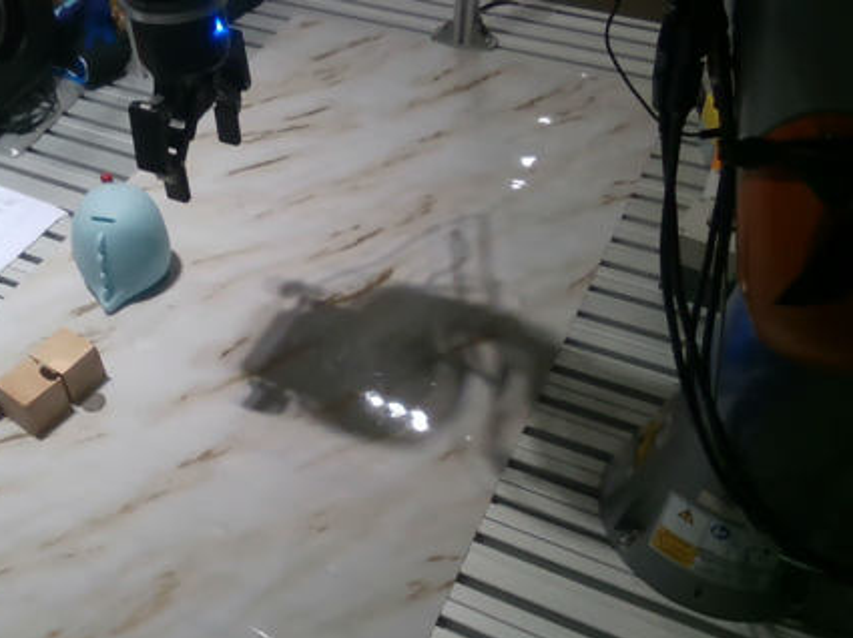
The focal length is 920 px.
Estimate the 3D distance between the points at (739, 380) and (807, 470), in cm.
7.7
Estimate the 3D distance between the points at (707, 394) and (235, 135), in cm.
46.4
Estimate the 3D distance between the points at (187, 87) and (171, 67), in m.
0.03
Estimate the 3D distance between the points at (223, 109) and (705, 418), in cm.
48.4
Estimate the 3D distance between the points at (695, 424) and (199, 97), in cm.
46.5
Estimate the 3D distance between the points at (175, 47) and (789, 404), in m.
0.52
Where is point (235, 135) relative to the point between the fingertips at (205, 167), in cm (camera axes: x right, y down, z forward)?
2.6, -3.3, 1.6
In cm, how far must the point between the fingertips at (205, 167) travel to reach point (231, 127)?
4.6
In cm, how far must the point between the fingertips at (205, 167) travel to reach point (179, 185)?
5.2
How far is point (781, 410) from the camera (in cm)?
65.1
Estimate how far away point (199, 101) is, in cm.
75.5
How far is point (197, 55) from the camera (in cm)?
71.4
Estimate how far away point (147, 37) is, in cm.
70.7
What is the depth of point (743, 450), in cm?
66.0
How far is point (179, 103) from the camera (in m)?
0.74
